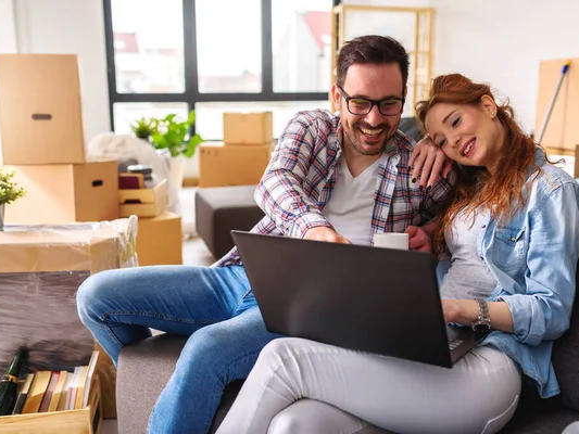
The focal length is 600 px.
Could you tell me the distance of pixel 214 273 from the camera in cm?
152

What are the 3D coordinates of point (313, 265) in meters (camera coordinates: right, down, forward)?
(0.04, 0.08, 0.97)

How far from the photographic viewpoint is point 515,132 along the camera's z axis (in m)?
1.30

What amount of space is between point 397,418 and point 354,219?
23.9 inches

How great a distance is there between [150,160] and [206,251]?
0.66 meters

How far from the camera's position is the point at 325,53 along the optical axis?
6715mm

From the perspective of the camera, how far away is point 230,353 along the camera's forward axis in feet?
3.90

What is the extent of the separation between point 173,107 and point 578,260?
18.8ft

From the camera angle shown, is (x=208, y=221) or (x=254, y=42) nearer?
(x=208, y=221)

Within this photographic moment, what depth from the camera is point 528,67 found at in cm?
455

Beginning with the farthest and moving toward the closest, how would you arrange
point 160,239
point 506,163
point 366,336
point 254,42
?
point 254,42
point 160,239
point 506,163
point 366,336

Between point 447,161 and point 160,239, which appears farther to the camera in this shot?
point 160,239

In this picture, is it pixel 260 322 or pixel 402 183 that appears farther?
pixel 402 183

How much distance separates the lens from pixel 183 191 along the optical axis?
617 cm

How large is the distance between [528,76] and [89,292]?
13.4ft

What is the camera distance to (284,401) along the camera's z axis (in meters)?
1.04

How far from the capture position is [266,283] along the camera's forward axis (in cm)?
108

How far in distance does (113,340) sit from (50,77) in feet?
4.03

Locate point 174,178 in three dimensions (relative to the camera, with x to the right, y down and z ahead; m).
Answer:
(-0.94, -0.32, 4.93)

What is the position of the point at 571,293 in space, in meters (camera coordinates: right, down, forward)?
(0.53, 0.14, 1.12)

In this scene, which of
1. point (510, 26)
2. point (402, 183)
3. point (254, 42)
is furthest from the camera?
point (254, 42)

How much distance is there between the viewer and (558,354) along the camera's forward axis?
3.82ft

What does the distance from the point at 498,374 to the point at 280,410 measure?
0.39m
